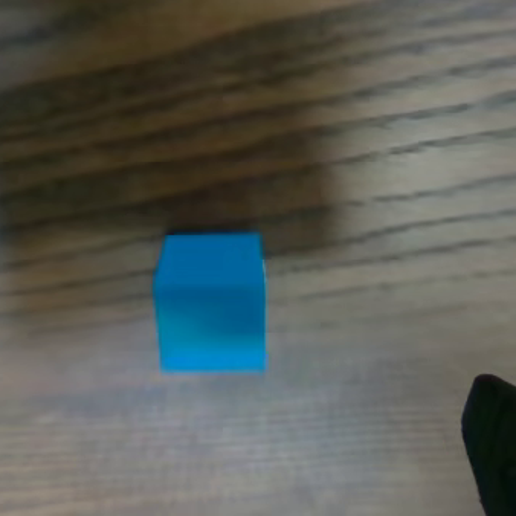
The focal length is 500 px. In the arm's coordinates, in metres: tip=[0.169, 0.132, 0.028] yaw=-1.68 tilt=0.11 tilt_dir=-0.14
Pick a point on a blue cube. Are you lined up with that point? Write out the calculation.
Blue cube: at (211, 287)
Where the gripper would land: (223, 340)
Error right in the picture: about -0.003 m
Error up in the picture: about 0.014 m
Picture right, in the arm's axes = (cos(yaw), sin(yaw)) = (cos(-1.68), sin(-1.68)) = (-0.109, -0.994)
Picture up, in the arm's axes = (-sin(yaw), cos(yaw)) = (0.994, -0.109)
Move = error right * picture right + error up * picture up = -0.003 * (-0.109, -0.994) + 0.014 * (0.994, -0.109) = (0.014, 0.001) m
Target = tip + move = (0.169, 0.132) + (0.014, 0.001) = (0.183, 0.133) m
Length of the move = sqrt(0.014^2 + 0.001^2) = 0.014 m
Lined up (within 0.02 m)? 0.014 < 0.02, so yes
